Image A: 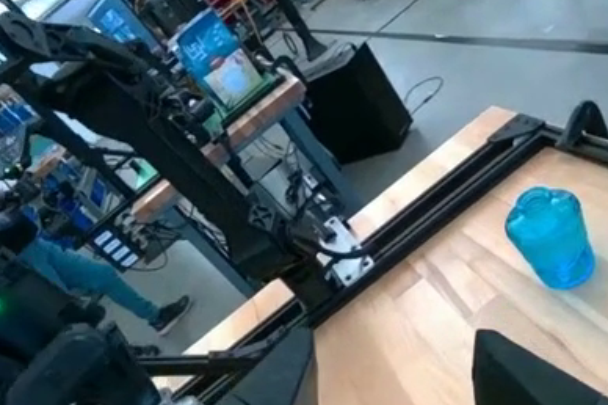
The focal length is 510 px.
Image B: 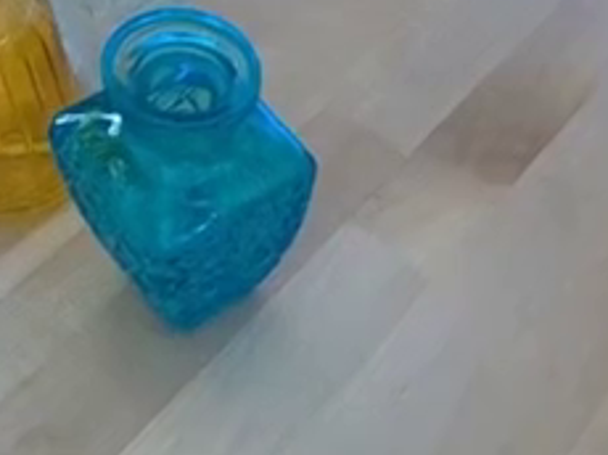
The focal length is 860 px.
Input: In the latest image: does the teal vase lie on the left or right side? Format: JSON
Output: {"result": "left"}
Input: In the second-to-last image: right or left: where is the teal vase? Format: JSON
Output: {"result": "right"}
